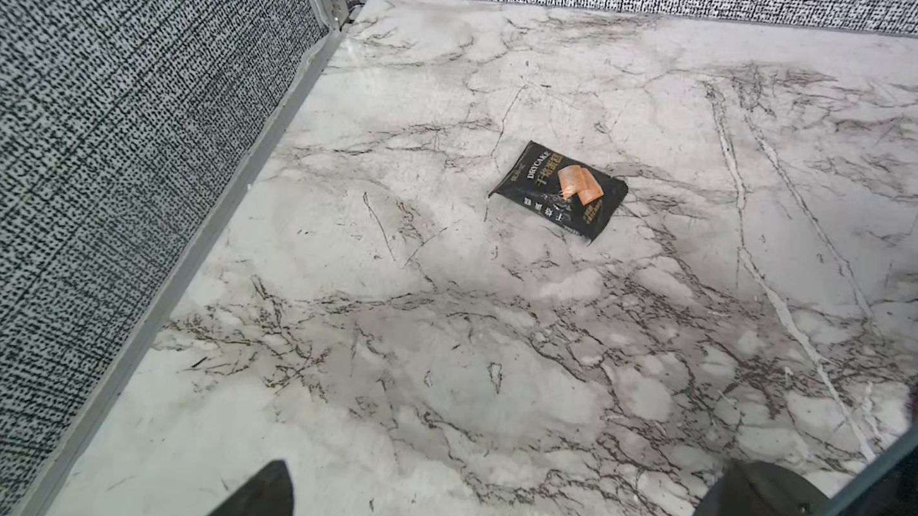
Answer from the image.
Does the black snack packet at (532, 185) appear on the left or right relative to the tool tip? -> right
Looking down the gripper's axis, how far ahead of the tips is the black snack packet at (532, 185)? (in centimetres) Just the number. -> 20.0
